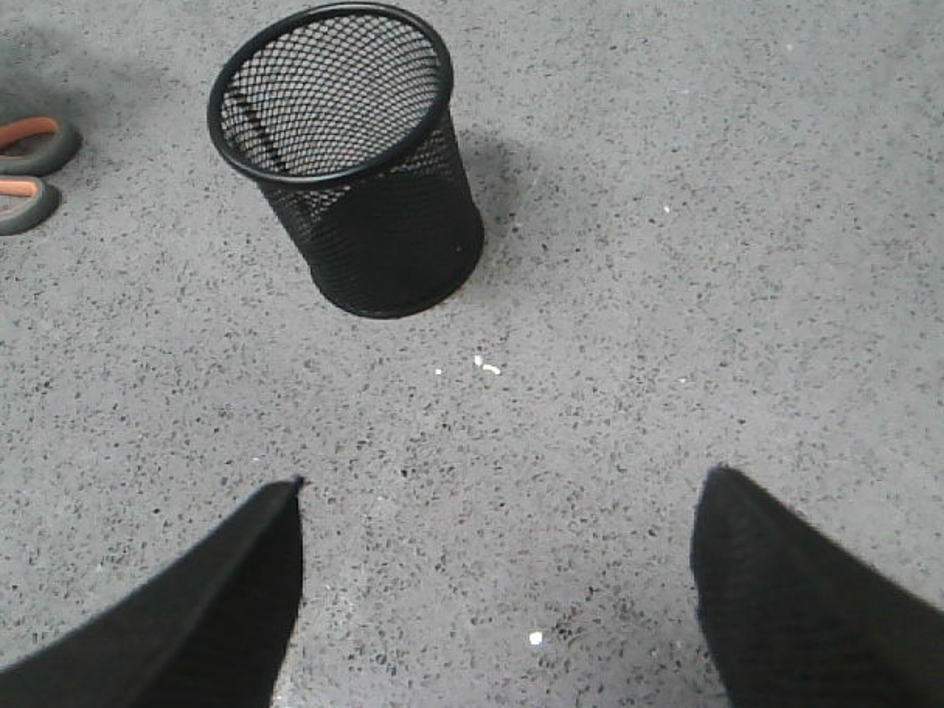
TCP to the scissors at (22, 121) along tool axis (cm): 33.7
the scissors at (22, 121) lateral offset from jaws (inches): left 10.2
